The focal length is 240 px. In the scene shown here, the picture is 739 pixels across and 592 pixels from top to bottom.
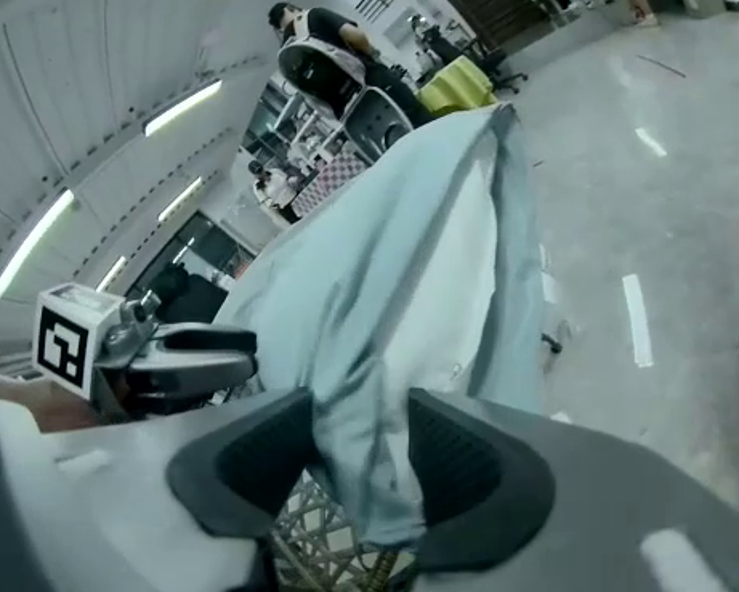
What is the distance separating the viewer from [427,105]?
1.397 meters

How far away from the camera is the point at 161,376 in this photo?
0.146m

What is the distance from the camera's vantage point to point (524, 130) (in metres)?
1.431

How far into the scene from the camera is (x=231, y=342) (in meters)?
0.224

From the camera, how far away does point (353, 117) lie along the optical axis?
1.066m

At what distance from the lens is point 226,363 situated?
6.95 inches

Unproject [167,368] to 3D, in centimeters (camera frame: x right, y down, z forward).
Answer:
(-15.3, 5.9, 14.9)

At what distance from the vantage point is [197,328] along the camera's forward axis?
0.216 m

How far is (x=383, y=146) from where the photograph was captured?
1.097 metres

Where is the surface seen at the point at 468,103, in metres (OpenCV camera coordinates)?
(0.702, -1.297, 1.297)

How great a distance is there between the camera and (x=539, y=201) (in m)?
1.048
